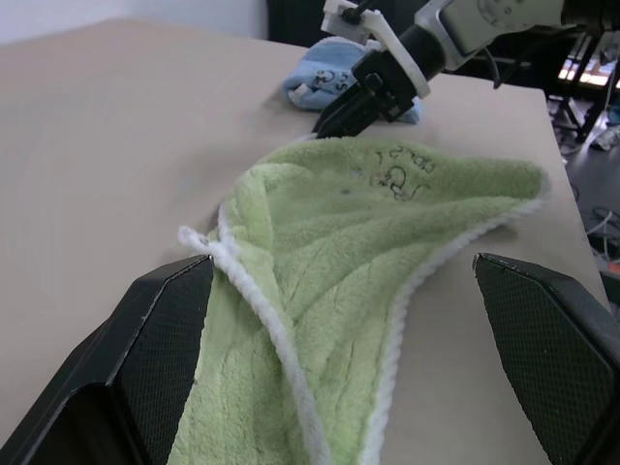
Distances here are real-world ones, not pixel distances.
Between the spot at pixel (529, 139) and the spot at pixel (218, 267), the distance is 35.7 cm.
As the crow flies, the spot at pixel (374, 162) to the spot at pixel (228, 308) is 16.9 cm.
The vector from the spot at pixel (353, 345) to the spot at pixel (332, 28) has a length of 26.0 cm.
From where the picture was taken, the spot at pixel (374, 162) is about 29.7 cm away.
